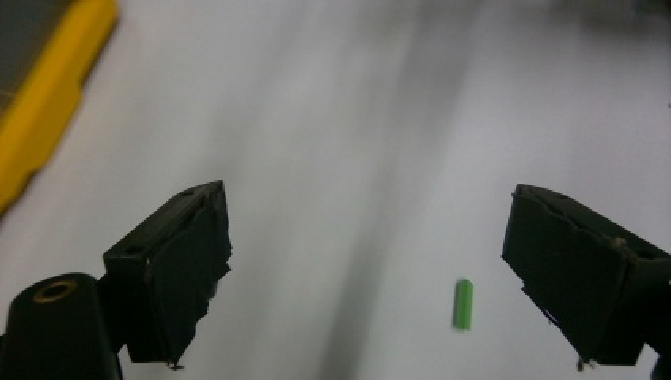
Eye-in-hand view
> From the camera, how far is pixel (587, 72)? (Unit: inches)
About 8.9in from the camera.
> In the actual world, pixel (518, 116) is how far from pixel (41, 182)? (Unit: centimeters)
I'd say 30.2cm.
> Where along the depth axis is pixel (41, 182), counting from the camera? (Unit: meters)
I'd estimate 0.212m.
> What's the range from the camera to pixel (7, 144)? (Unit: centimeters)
Its depth is about 19.4cm.
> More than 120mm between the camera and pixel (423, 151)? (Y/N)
Y.
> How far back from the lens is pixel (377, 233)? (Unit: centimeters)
I'd say 19.8cm.
